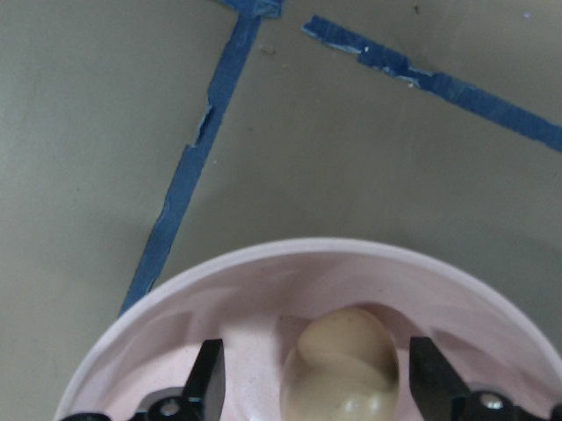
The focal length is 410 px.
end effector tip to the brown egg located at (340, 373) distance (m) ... 0.013
